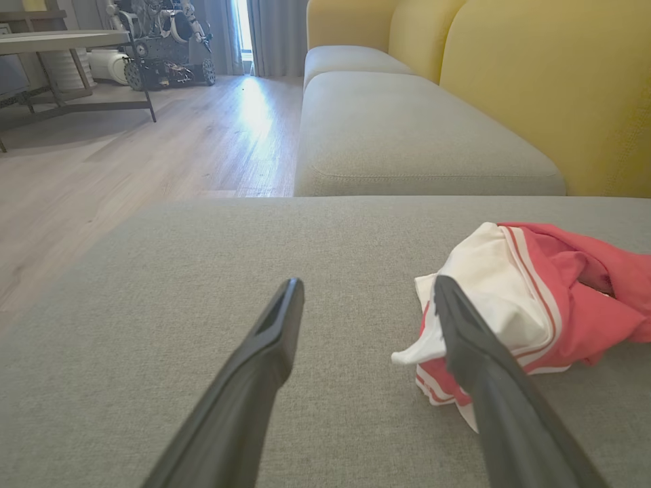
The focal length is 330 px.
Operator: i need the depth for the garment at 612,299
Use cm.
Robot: 19.1 centimetres
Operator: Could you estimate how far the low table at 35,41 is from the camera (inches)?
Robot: 62.7 inches
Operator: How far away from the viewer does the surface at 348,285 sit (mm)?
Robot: 300 millimetres
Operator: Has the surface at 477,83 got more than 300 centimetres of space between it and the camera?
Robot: no
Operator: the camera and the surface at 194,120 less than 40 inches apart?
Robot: no
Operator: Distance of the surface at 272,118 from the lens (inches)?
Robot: 86.1 inches
